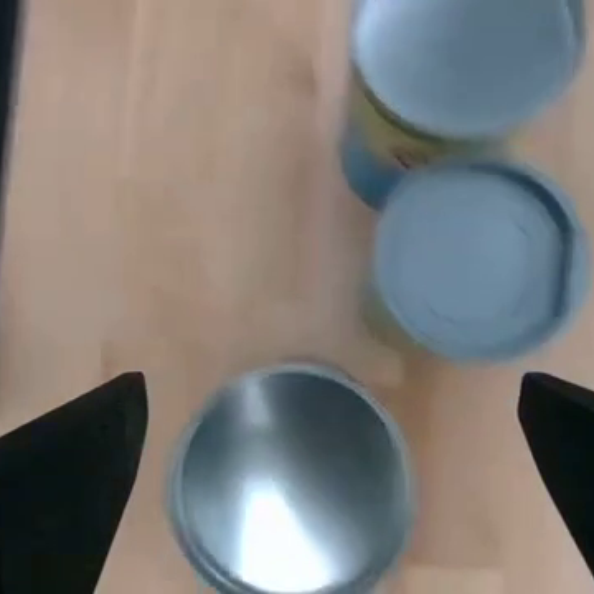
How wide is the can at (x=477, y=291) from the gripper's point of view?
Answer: That'd be about 0.064 metres.
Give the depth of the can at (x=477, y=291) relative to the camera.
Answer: Close to 0.167 metres.
